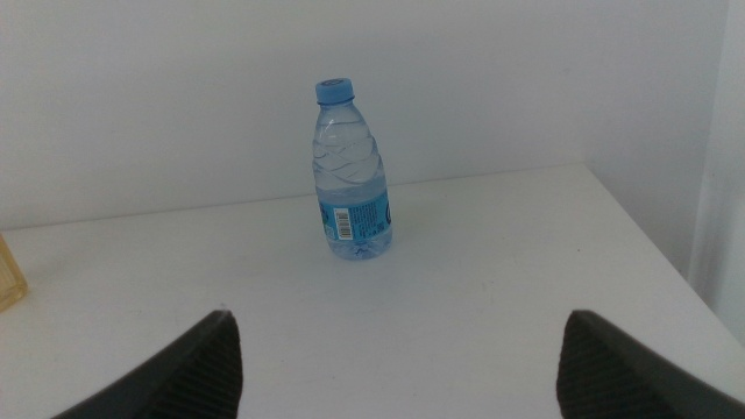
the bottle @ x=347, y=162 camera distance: 17.8 inches.
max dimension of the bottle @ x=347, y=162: 6.5 inches.
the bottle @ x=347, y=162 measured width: 2.4 inches.
